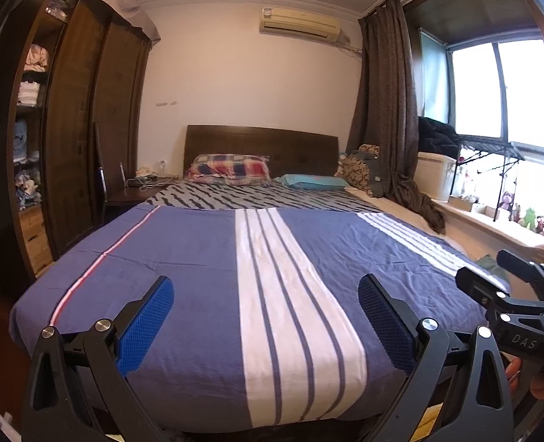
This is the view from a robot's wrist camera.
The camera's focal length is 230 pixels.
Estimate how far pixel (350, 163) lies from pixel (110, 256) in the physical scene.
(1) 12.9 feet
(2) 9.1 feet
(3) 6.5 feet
3
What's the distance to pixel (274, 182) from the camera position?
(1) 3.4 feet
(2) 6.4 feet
2
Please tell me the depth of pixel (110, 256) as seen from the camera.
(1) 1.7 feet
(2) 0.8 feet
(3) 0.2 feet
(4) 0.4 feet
1
